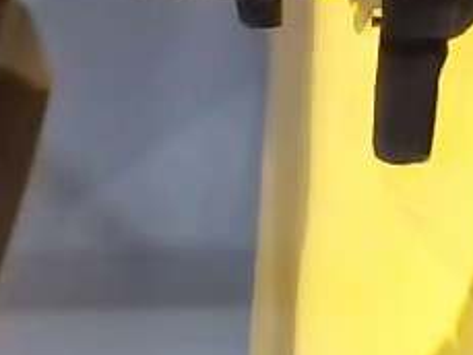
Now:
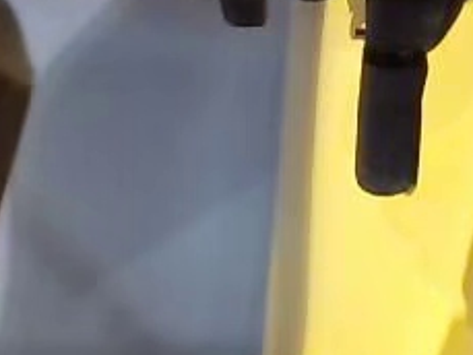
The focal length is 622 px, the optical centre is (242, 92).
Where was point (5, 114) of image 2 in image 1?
on the gripper
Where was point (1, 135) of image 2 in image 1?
on the gripper
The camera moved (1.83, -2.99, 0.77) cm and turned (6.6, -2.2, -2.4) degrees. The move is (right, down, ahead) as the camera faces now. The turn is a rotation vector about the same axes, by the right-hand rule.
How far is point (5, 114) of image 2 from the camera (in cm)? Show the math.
Same point in image 1: it moves with the camera, so can't triangulate
Depth by eye ≈ 7.9 cm
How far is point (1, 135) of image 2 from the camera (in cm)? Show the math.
Same point in image 1: it moves with the camera, so can't triangulate
Depth by eye ≈ 8.0 cm
